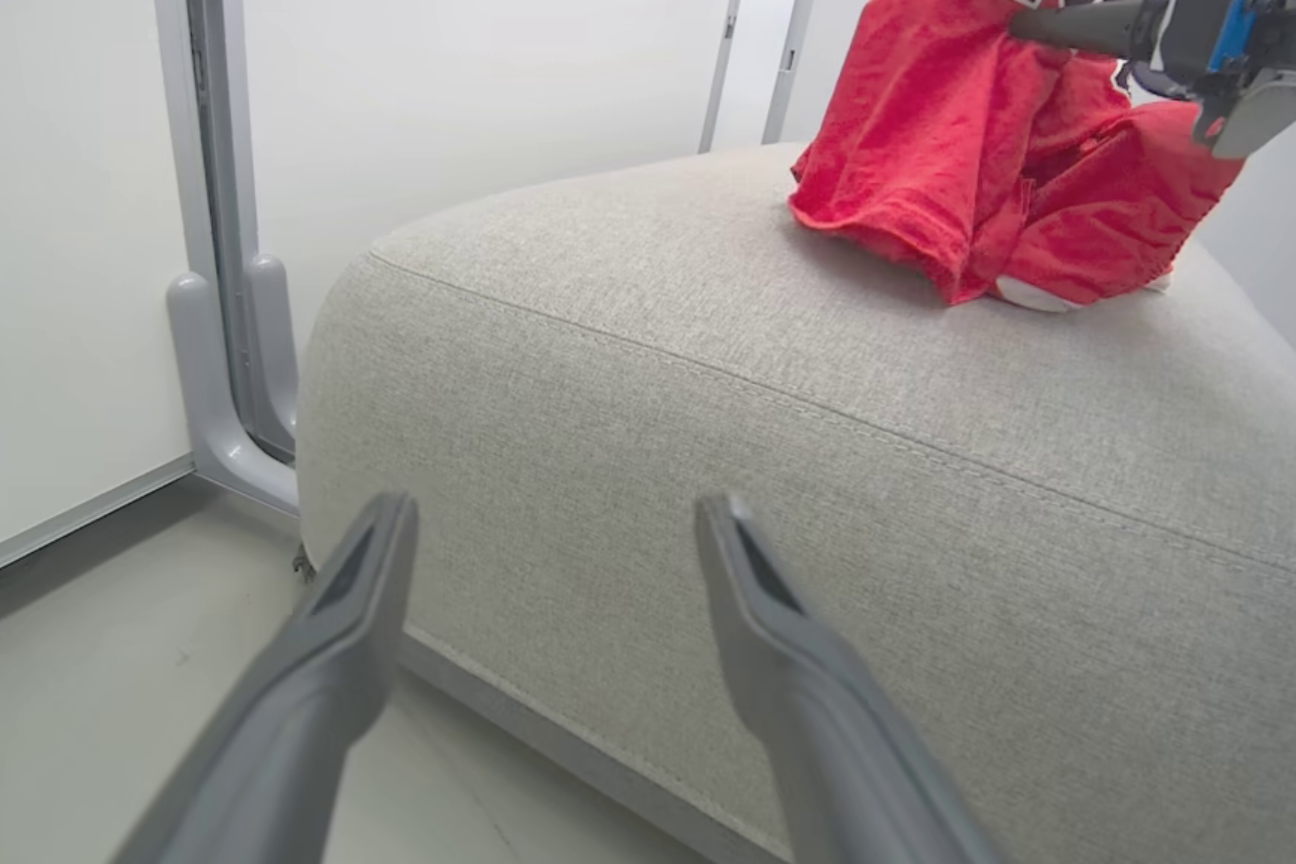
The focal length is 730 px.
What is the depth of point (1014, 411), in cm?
28.3
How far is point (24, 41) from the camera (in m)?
0.440
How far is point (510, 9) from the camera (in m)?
0.835
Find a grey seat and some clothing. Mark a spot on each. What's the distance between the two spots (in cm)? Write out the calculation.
Grey seat: at (819, 440), depth ≈ 29.2 cm
Clothing: at (971, 137), depth ≈ 32.6 cm
Difference in the image plane ≈ 16.0 cm
Depth difference = 32.6 − 29.2 = 3.4 cm
Total distance = √(difference in the image plane² + depth difference²) = √(16.0² + 3.4²) = 16.4 cm
